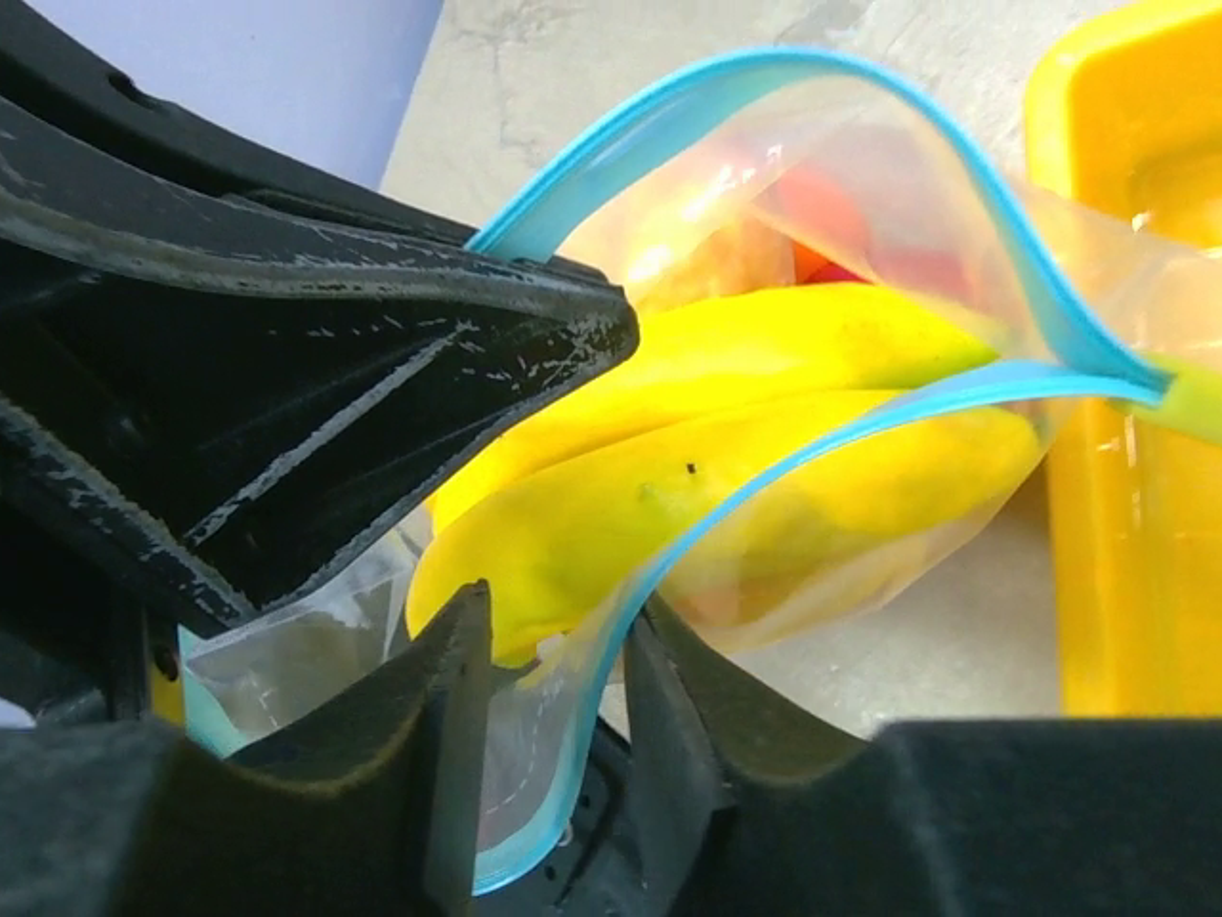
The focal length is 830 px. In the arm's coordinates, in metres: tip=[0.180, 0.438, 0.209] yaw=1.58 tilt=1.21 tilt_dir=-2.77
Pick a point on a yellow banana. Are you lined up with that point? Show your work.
Yellow banana: pixel (734, 352)
Where the gripper would land if lowered straight down: (556, 616)
Gap right in the picture ≈ 0.026 m
Gap up in the picture ≈ 0.050 m
Picture right, in the arm's axes = (cos(yaw), sin(yaw)) = (cos(1.58), sin(1.58)) = (-0.009, 1.000)
Picture up, in the arm's axes = (-sin(yaw), cos(yaw)) = (-1.000, -0.009)
Move = gap right × picture right + gap up × picture up = 0.026 × (-0.009, 1.000) + 0.050 × (-1.000, -0.009) = (-0.050, 0.026) m
New position = tip + move = (0.180, 0.438) + (-0.050, 0.026) = (0.130, 0.464) m
Length of the move = √((-0.050)² + 0.026²) = 0.056 m
Lined up (within 0.02 m)? 0.056 ≥ 0.02, so no
